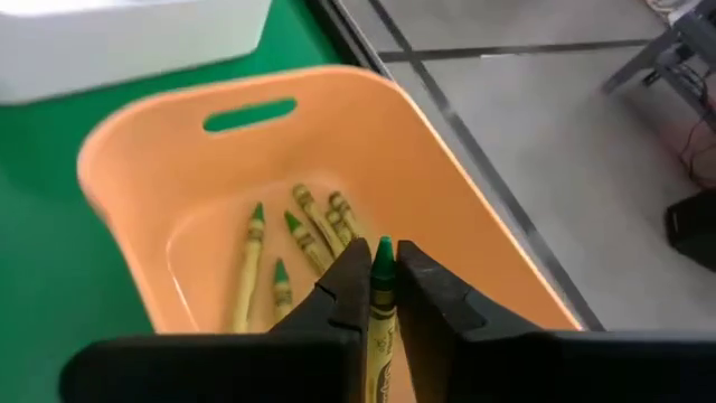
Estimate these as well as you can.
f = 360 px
### Give me the depth of the orange bin near (x=145, y=168). Give it in mm.
About 148mm.

### What's the z-distance of pixel (x=81, y=329) from the camera in mm?
About 160mm.

### Pixel (x=352, y=34) and pixel (x=405, y=125): which one is nearer to the camera?
Pixel (x=405, y=125).

### How far from the camera would you say pixel (x=348, y=45) is in mm?
About 301mm.

### Camera distance of pixel (x=55, y=346) in mm?
About 154mm.

### Compute the depth of pixel (x=272, y=283) in camera coordinates. Give it in mm.
About 192mm.

### How far does the camera sit from pixel (x=321, y=88) in mm?
About 180mm.

